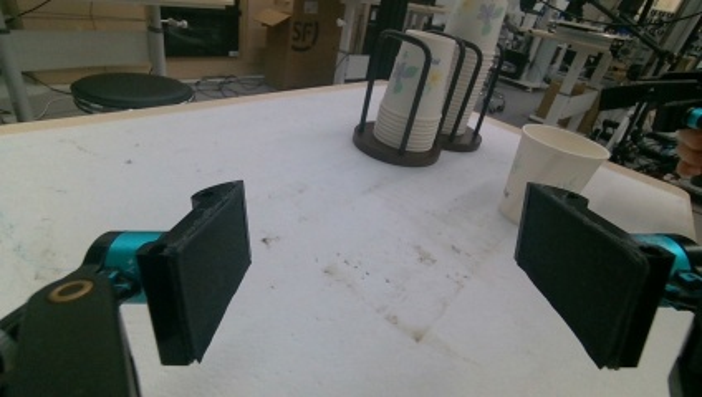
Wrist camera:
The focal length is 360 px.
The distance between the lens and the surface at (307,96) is 21.6 inches.
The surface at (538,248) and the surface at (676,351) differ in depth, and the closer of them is the surface at (538,248).
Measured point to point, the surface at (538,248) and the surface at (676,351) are 8.9 inches apart.
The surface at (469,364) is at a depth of 7.7 inches.
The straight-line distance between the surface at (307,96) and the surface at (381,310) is 16.1 inches.
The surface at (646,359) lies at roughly 8.7 inches from the camera.
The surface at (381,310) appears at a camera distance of 8.6 inches.
